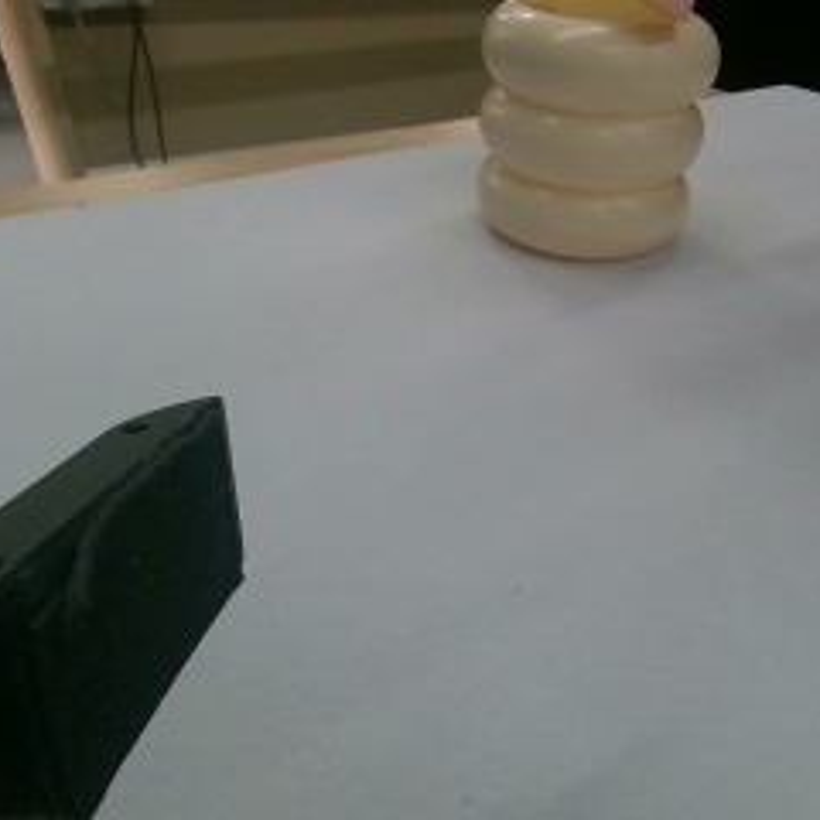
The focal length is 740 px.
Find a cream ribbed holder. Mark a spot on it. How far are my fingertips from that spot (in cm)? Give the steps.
Where the fingertips would meet: at (589, 424), depth ≈ 11.2 cm
Cream ribbed holder: at (589, 121), depth ≈ 30.5 cm
Ahead = object depth - fingertip depth = 30.5 - 11.2 = 19.3 cm
Right of the fingertips ≈ 1.7 cm
Down from the fingertips ≈ -12.1 cm
Total distance = √(ahead² + right² + down²) = √(19.3² + 1.7² + (-12.1)²) = 22.8 cm
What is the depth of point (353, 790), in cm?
14.1
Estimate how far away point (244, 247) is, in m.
0.333
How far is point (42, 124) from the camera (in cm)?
141.2
